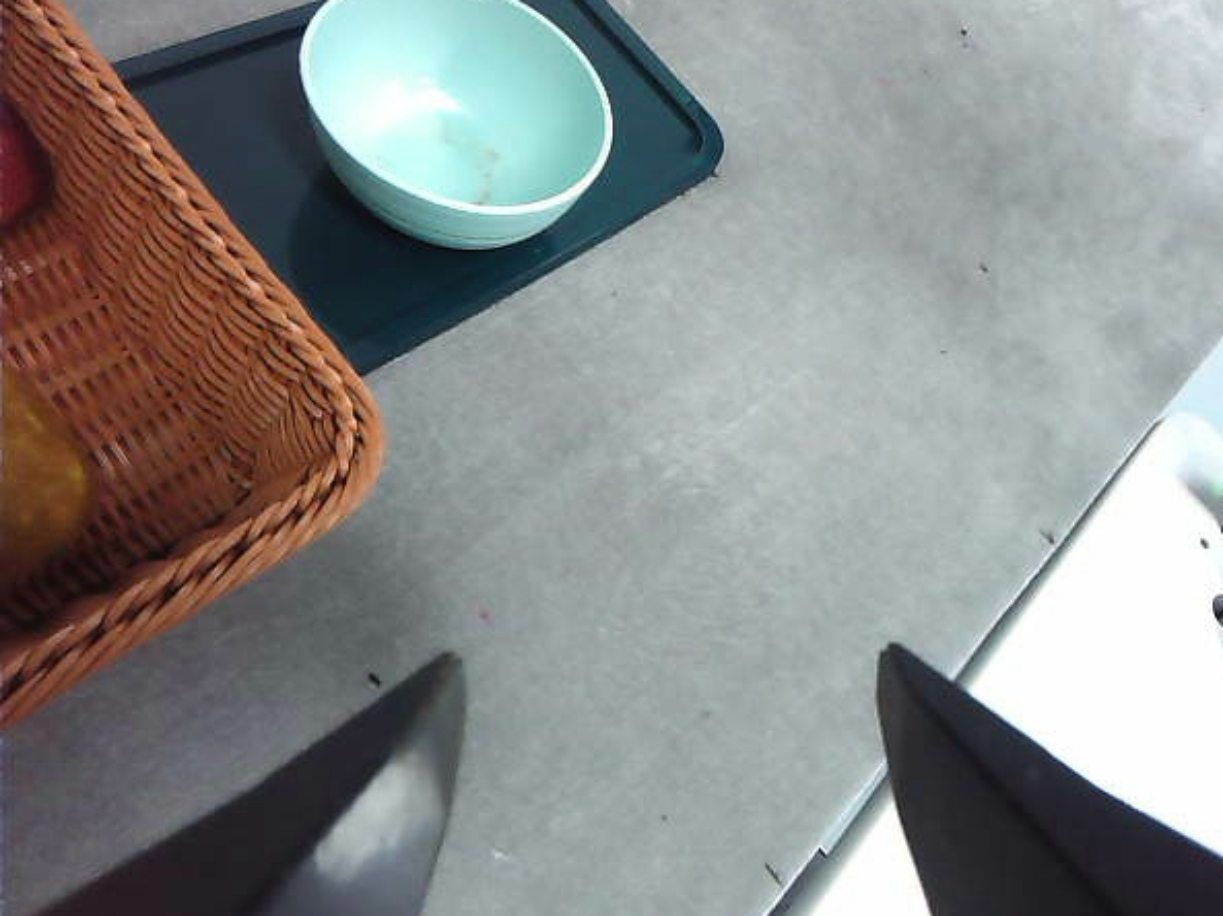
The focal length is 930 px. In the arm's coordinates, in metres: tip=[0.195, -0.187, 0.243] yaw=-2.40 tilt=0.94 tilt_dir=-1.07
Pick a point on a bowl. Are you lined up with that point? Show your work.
Bowl: pixel (460, 114)
Where the gripper would land, going straight down: (469, 879)
Offset right in the image ≈ -0.041 m
Offset up in the image ≈ 0.316 m
Image right, in the arm's axes = (cos(yaw), sin(yaw)) = (cos(-2.40), sin(-2.40)) = (-0.737, -0.675)
Image up, in the arm's axes = (-sin(yaw), cos(yaw)) = (0.675, -0.737)
Move = offset right × image right + offset up × image up = -0.041 × (-0.737, -0.675) + 0.316 × (0.675, -0.737) = (0.244, -0.205) m
New position = tip + move = (0.195, -0.187) + (0.244, -0.205) = (0.439, -0.392) m
Distance to move = √(0.244² + (-0.205)²) = 0.319 m
Lined up (within 0.02 m)? 0.319 ≥ 0.02, so no
